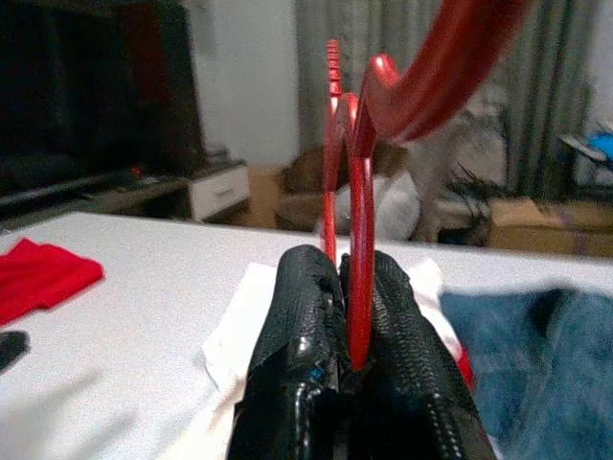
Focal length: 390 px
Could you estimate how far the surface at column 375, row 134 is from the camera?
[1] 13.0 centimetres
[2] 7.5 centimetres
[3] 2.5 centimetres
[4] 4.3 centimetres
[2]
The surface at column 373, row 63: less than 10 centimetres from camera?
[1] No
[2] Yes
[2]
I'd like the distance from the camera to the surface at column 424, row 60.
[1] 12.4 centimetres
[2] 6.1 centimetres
[2]
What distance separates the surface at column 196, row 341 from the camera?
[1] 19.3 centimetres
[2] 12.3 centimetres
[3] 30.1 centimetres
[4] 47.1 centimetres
[4]
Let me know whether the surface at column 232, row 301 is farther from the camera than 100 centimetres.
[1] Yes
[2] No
[2]
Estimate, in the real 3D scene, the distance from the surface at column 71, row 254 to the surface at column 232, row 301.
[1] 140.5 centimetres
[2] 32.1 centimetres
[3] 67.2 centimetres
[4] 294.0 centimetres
[2]
